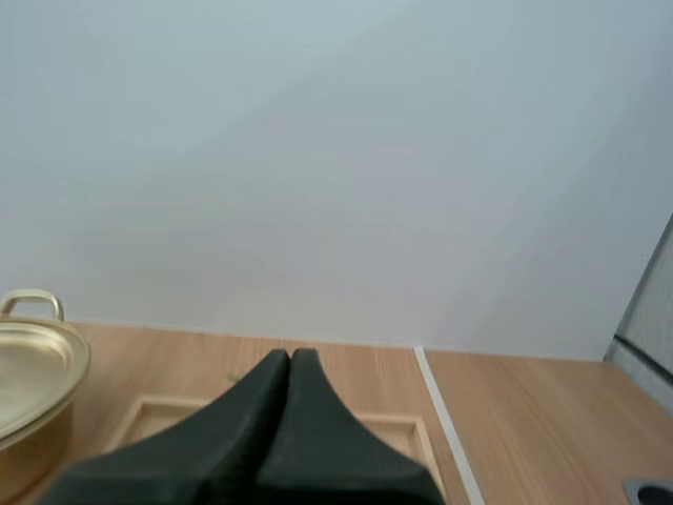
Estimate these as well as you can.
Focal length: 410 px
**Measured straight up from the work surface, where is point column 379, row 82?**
approx. 308 mm

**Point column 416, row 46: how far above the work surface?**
approx. 345 mm

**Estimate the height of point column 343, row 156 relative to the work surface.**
approx. 233 mm

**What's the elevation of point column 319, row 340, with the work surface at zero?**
approx. 0 mm

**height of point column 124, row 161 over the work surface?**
approx. 203 mm

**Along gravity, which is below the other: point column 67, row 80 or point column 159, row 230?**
point column 159, row 230

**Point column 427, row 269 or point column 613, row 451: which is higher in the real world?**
point column 427, row 269

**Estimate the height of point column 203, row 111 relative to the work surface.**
approx. 262 mm

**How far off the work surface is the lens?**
approx. 290 mm

